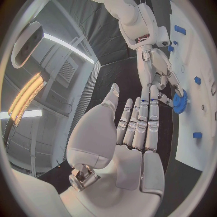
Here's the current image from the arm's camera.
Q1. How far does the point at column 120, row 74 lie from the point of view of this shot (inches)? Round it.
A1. I'd say 40in.

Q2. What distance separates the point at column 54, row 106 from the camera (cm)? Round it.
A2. About 138cm from the camera.

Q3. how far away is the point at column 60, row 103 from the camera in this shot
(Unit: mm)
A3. It's about 1520mm away.

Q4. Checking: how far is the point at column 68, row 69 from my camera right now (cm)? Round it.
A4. About 168cm.

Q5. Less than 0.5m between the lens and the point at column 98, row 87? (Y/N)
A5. N

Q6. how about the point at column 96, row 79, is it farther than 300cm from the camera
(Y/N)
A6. N

